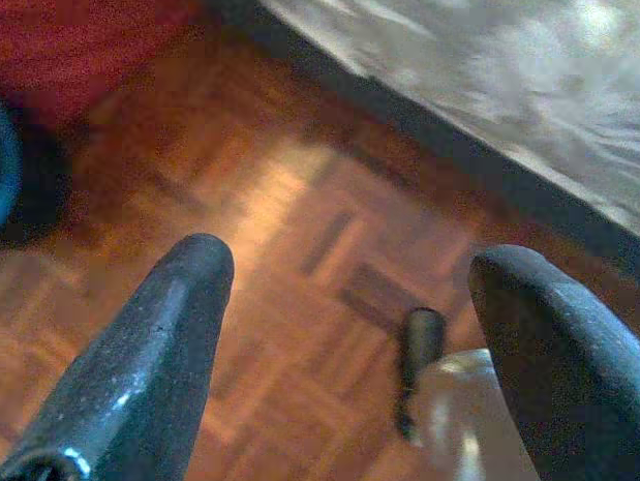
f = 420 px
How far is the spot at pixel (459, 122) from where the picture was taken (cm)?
It's roughly 44.8cm from the lens.
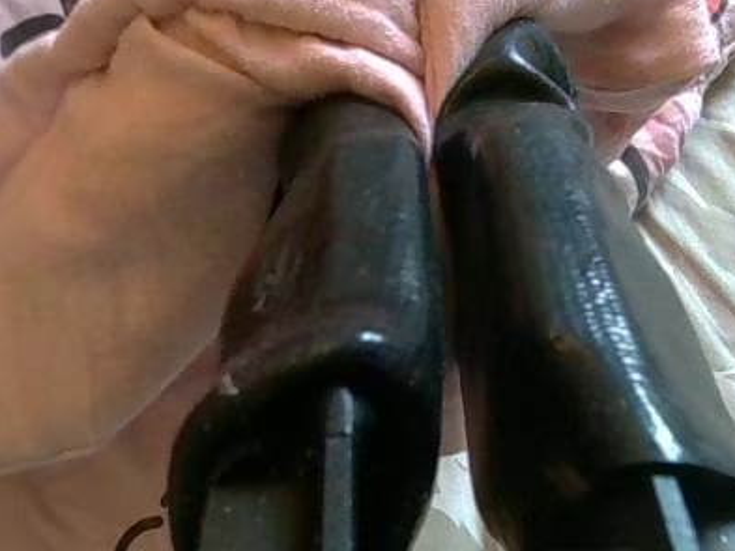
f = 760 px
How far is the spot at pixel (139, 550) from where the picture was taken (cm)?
It's roughly 30.0cm from the lens.
